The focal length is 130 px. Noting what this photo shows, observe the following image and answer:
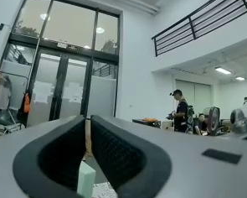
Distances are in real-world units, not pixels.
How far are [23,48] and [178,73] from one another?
17.293 ft

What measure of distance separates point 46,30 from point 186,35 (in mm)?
3924

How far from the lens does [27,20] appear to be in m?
2.369

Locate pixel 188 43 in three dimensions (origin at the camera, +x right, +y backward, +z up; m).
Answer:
(1.745, -3.087, 1.304)

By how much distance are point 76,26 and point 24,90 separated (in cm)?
238.1

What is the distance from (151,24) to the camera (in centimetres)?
419.8

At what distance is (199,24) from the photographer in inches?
110.05

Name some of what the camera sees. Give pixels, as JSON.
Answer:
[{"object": "file holder", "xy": [85, 181]}]

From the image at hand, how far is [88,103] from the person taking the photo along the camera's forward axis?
339.9 cm

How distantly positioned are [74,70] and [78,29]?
1309mm

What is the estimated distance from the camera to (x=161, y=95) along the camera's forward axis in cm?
436.5

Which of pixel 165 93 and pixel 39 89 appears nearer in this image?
pixel 39 89

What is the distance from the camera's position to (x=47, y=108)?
282.7 centimetres

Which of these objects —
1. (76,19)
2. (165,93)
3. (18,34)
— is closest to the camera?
(18,34)

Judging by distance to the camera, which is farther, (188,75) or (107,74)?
(188,75)

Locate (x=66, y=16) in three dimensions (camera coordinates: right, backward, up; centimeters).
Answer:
(-163.9, -296.5, 244.2)

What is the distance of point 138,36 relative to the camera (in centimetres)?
388.7

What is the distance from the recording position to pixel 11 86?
2202mm
